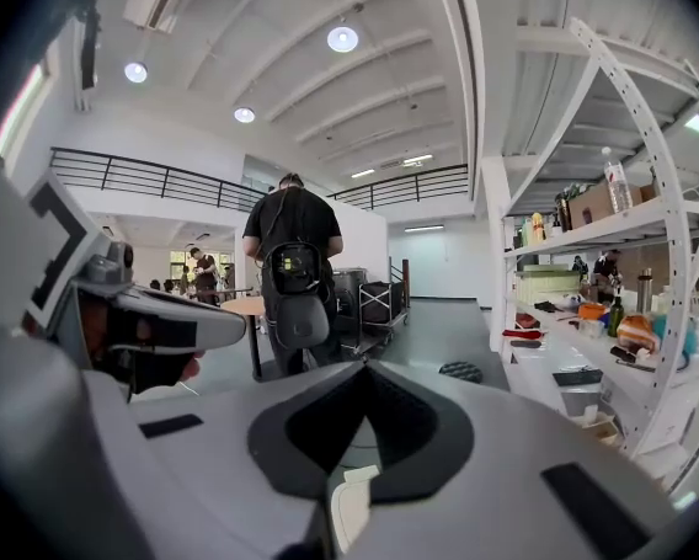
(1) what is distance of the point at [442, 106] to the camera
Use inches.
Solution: 138.3 inches
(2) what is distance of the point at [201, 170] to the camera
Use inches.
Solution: 152.1 inches
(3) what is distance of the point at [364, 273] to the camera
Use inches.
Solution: 122.2 inches
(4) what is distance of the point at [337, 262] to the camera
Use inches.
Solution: 144.2 inches
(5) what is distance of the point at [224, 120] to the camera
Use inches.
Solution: 148.3 inches
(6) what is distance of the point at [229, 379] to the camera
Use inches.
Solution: 61.8 inches
